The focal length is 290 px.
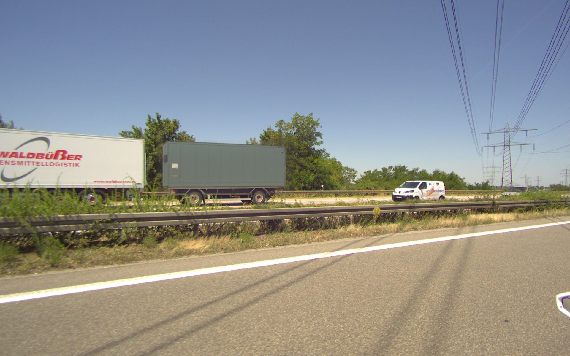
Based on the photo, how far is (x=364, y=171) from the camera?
4434 cm

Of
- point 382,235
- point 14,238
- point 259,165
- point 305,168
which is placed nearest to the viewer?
point 14,238

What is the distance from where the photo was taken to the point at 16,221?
5348 mm

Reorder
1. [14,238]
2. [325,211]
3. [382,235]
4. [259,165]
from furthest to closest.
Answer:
[259,165] > [325,211] > [382,235] > [14,238]

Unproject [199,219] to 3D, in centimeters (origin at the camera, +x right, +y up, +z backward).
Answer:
(-212, -92, -709)

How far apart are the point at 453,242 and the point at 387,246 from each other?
2.11m

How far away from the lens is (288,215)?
837cm

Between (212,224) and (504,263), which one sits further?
(212,224)

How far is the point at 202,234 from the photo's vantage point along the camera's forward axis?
293 inches

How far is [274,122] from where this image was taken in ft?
111

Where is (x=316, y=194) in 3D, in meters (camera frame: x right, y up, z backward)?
(3.41, -1.62, -34.60)

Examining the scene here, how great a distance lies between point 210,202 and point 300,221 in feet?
9.74

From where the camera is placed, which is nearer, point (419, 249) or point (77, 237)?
point (77, 237)

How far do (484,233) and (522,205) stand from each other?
10.3 meters

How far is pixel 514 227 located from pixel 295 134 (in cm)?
2676

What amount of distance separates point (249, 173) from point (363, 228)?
1230cm

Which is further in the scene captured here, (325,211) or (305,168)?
(305,168)

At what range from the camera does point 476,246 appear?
7.05 m

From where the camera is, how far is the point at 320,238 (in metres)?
7.80

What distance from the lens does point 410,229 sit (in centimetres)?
978

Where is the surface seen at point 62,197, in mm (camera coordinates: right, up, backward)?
(-4520, -330, -5872)

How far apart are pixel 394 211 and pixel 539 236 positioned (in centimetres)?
417

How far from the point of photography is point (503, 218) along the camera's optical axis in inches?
507
